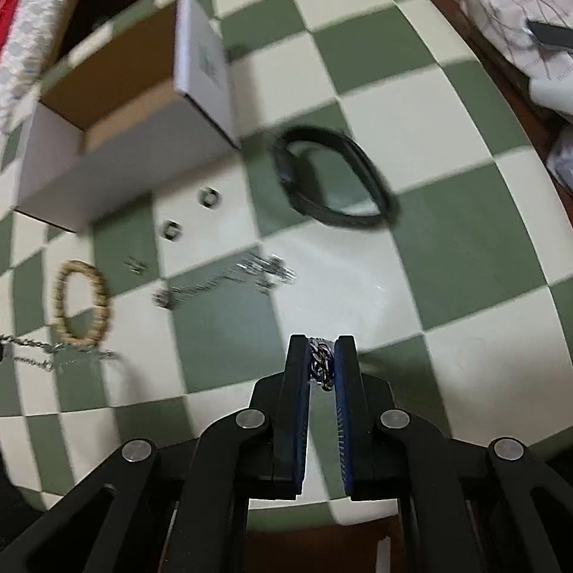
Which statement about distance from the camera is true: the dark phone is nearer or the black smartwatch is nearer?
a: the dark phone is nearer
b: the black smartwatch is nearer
b
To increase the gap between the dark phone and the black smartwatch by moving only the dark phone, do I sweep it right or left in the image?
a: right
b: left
a
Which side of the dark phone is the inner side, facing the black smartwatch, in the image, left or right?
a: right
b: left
b
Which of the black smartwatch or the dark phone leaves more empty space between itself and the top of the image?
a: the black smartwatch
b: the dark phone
a
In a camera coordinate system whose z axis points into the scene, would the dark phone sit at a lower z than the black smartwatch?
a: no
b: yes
a
